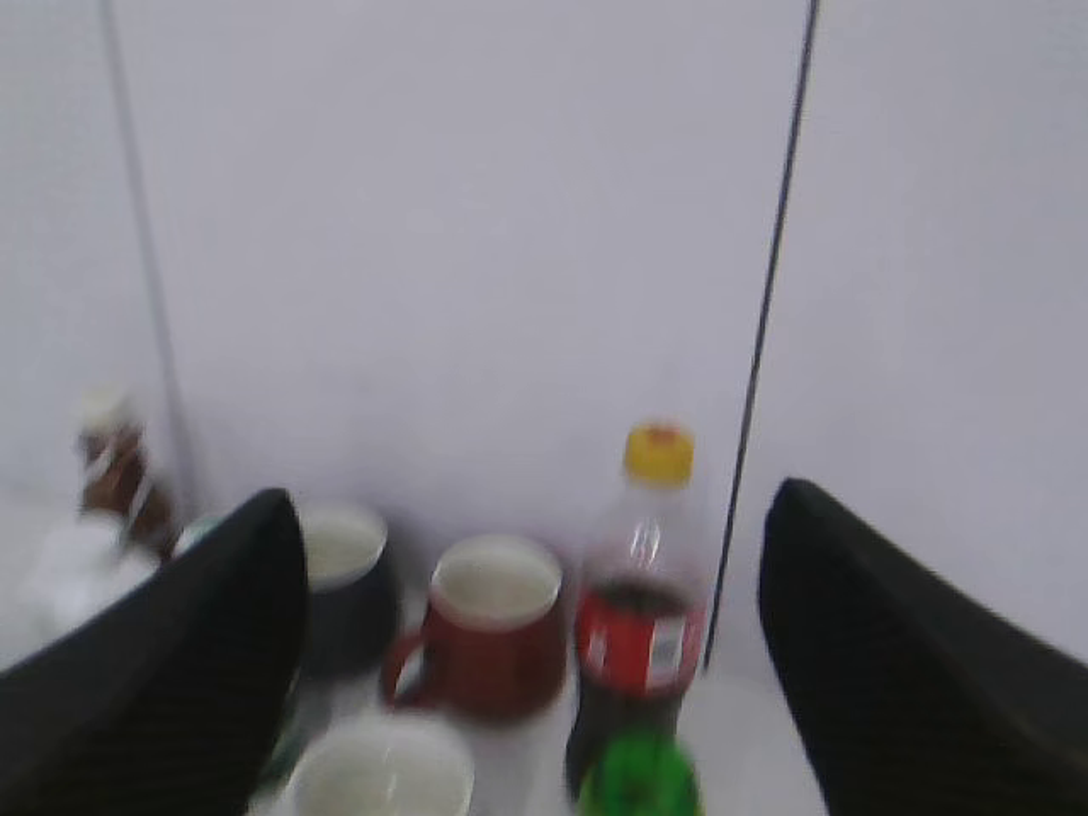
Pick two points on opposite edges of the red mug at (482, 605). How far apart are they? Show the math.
True size ≈ 10.4 cm
Edges: (467, 715), (493, 536)
Size in pixels = √((493 - 467)² + (715 - 536)²) = 181 px
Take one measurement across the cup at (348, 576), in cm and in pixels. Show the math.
True size ≈ 10.9 cm
Edges: (348, 505), (350, 673)
Size in pixels = √((350 - 348)² + (673 - 505)²) = 168 px
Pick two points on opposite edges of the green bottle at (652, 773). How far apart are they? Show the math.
True size ≈ 5.0 cm
Edges: (590, 773), (694, 773)
Size in pixels = 694 - 590 = 104 px
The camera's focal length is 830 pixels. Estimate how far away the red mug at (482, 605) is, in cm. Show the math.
Depth = focal length × true size / size in pixels = 830 × 10.4 / 181 = 47.7 cm
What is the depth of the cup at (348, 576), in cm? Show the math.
Depth = focal length × true size / size in pixels = 830 × 10.9 / 168 = 53.9 cm
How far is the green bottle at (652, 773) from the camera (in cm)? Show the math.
Depth = focal length × true size / size in pixels = 830 × 5.0 / 104 = 39.9 cm
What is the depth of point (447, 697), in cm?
48.5
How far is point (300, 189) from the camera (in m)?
0.504
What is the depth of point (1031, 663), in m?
0.076
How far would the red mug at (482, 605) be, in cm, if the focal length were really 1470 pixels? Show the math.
Depth = focal length × true size / size in pixels = 1470 × 10.4 / 181 = 84.5 cm
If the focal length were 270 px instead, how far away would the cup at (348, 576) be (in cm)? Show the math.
Depth = focal length × true size / size in pixels = 270 × 10.9 / 168 = 17.5 cm
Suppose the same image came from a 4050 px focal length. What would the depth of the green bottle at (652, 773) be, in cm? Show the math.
Depth = focal length × true size / size in pixels = 4050 × 5.0 / 104 = 194.7 cm
